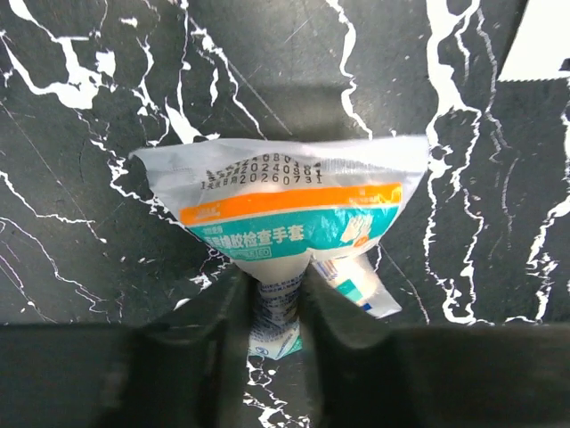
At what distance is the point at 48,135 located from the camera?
123 millimetres

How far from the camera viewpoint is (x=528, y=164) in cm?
16.1

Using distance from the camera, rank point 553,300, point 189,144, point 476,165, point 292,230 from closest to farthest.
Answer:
point 292,230 → point 189,144 → point 476,165 → point 553,300

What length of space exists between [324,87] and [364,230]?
0.182 feet

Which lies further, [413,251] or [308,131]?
[413,251]

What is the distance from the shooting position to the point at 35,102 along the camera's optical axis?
11.7 cm

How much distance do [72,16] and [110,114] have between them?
0.101ft

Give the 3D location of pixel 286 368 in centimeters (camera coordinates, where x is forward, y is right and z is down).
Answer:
(20.3, 0.5, 8.8)

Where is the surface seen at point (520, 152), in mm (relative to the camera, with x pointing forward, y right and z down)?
(158, 110, -29)

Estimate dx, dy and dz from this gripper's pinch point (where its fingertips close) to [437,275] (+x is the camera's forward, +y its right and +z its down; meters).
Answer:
(0.037, 0.087, 0.012)

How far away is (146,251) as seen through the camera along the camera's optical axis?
0.151 metres

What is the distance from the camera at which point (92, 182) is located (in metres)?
0.133

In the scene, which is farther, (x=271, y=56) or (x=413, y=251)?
(x=413, y=251)

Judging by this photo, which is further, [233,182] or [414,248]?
[414,248]

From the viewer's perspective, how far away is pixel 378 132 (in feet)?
0.466

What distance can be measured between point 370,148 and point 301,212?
0.131 feet

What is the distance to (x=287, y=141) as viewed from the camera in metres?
0.137

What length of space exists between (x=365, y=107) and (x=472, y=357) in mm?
119

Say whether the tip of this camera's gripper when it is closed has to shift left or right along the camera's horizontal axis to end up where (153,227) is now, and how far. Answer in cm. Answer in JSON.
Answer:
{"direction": "left", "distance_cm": 5.0}

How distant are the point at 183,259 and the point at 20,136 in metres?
0.076

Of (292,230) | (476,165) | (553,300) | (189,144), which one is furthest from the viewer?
(553,300)

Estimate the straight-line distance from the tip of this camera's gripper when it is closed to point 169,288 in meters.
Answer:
0.053

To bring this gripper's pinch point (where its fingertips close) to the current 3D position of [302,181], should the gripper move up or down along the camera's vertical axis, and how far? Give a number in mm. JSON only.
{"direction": "up", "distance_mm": 30}

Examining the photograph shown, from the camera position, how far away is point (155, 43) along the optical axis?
11.4cm

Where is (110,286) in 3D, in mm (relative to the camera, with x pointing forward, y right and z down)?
(157, -76, 32)

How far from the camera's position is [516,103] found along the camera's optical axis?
5.73 inches

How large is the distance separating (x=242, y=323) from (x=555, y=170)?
0.163m
